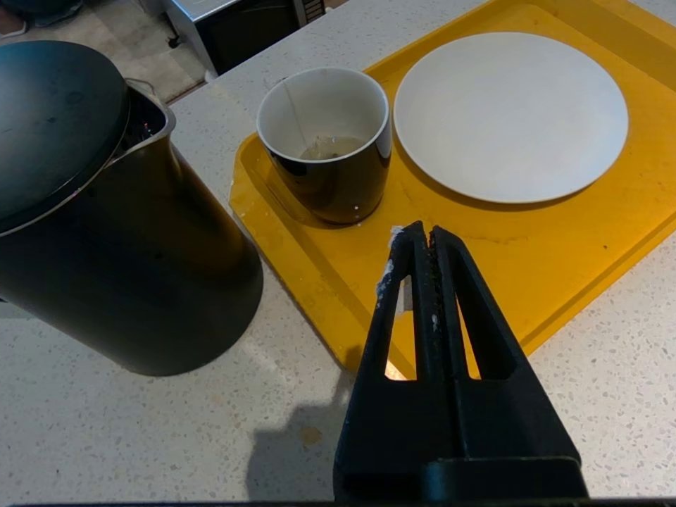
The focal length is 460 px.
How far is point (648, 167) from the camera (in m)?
0.39
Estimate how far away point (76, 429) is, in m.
0.30
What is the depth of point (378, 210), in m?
0.38
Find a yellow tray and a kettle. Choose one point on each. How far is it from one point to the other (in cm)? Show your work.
Yellow tray: pixel (551, 248), depth ≈ 35.8 cm
Kettle: pixel (89, 234), depth ≈ 20.6 cm
Gap across the image ≈ 26.7 cm
Depth gap = 35.8 - 20.6 = 15.2 cm
Total distance = √(gap across the image² + depth gap²) = √(26.7² + 15.2²) = 30.7 cm
